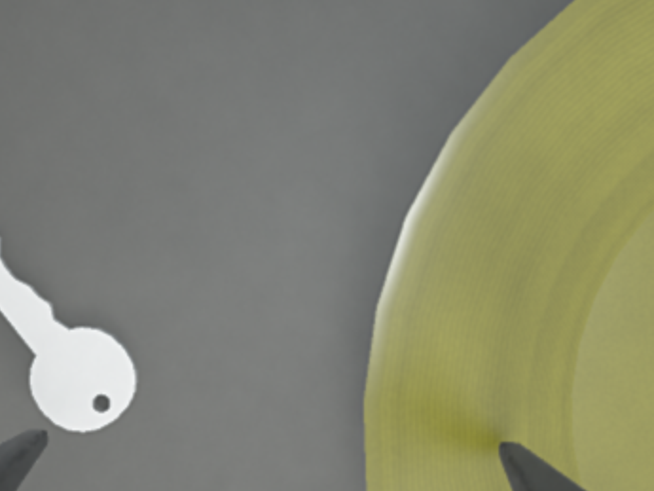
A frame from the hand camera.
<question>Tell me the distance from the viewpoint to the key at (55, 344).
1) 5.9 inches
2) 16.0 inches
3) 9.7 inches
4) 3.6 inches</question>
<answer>1</answer>
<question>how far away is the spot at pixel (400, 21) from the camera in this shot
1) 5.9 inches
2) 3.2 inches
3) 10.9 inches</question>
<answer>1</answer>
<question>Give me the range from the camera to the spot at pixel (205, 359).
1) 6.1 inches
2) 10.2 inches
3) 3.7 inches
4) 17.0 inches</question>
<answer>1</answer>
